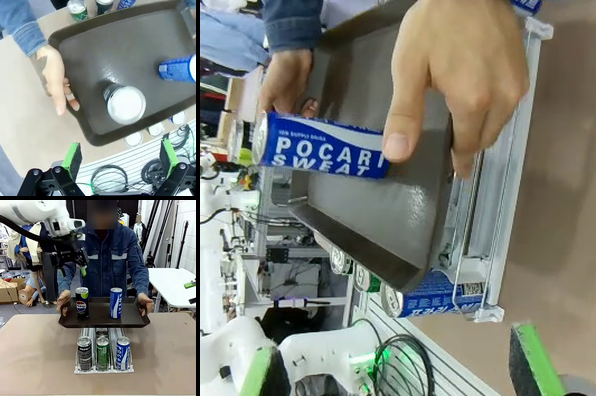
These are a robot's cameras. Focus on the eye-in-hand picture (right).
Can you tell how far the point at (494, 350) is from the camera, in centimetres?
~50.0 centimetres
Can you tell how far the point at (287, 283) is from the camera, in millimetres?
~3502 millimetres
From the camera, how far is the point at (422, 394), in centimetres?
~86.9 centimetres
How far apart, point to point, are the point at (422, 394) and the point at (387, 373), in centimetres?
~15.2 centimetres
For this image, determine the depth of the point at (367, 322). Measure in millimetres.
~1102 millimetres
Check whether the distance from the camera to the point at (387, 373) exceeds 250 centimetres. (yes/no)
No
